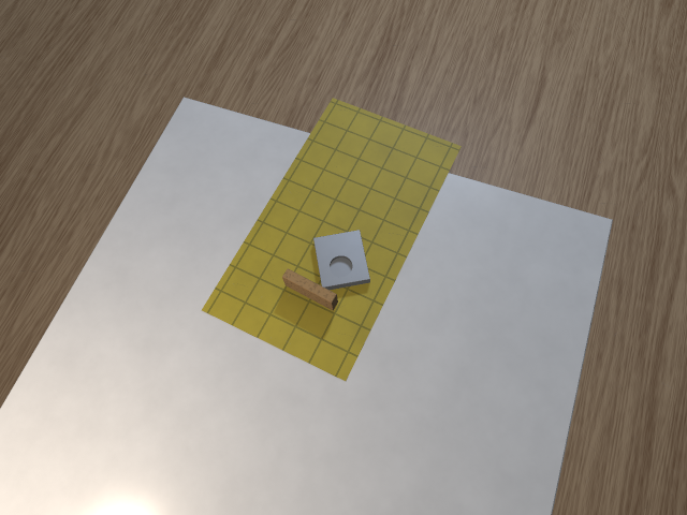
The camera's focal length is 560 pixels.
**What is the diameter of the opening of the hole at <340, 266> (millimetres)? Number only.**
36

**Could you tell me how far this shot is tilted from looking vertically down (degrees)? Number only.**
23

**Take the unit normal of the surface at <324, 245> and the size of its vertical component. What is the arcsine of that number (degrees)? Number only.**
90

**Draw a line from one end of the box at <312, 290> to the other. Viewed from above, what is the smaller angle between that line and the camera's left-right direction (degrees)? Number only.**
30

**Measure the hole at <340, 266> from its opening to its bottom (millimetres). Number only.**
7

